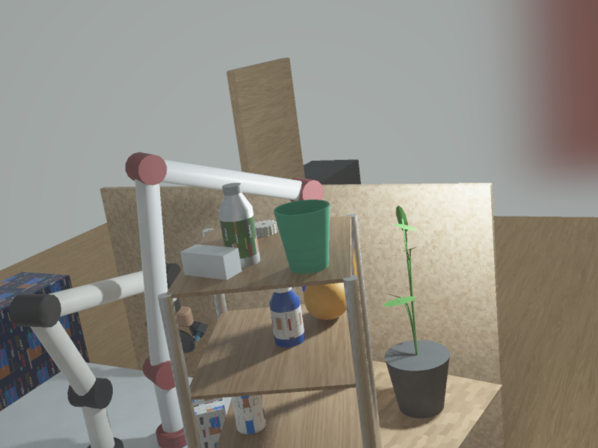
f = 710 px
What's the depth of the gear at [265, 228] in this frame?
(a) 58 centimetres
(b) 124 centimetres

(b)

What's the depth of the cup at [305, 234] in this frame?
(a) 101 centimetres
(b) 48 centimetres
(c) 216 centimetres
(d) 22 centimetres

(a)

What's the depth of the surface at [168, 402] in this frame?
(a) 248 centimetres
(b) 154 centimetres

(b)

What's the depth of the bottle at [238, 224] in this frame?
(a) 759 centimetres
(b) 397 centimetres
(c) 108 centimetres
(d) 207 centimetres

(c)

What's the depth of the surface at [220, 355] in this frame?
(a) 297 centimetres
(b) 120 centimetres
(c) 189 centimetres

(b)

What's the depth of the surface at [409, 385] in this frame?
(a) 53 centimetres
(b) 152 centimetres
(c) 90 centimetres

(b)

